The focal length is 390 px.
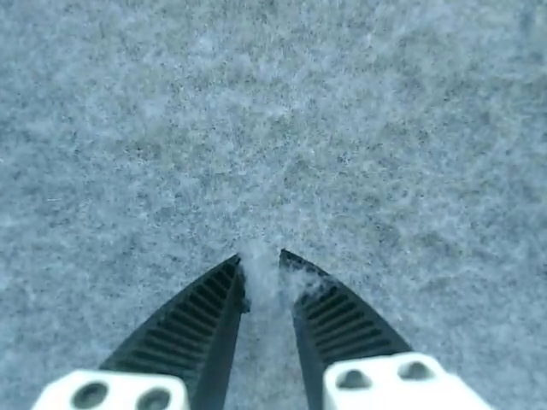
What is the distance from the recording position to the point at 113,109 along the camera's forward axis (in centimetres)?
14.4

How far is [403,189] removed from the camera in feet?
0.443

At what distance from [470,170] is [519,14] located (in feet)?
0.200

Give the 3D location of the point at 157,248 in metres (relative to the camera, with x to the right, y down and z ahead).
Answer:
(-0.041, 0.016, 0.138)

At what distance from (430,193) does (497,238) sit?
0.087ft

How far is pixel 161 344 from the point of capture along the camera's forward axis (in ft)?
0.295

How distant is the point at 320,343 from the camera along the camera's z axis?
91 mm

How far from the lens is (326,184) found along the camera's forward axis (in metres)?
0.137

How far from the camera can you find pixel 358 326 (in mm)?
94

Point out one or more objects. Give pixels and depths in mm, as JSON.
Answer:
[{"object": "grey carpet", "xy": [255, 102], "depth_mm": 141}]

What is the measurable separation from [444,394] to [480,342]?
0.233ft

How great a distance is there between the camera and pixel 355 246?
13.4 cm

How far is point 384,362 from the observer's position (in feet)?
0.256

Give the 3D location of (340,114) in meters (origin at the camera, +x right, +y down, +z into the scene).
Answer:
(0.024, -0.032, 0.139)

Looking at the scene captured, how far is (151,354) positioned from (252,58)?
106mm
